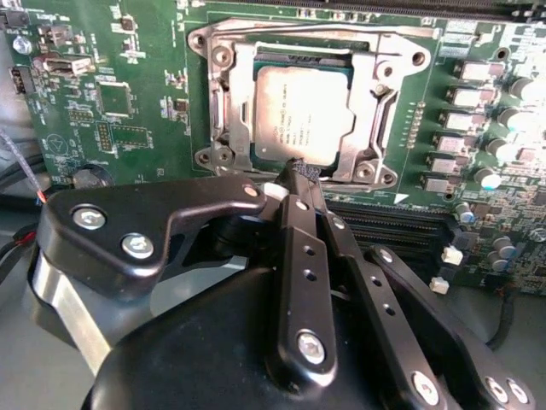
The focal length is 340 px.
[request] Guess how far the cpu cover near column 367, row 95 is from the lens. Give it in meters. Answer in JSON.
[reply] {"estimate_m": 0.143}
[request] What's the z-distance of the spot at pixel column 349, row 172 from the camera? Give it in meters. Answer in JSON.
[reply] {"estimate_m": 0.162}
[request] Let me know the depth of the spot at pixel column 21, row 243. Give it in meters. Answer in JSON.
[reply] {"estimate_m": 0.192}
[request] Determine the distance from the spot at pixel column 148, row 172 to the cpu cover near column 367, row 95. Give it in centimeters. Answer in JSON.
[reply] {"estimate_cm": 12.1}
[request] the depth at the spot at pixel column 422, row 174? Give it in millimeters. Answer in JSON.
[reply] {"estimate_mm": 165}
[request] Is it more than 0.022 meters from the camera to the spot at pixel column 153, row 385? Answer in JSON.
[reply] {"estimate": true}
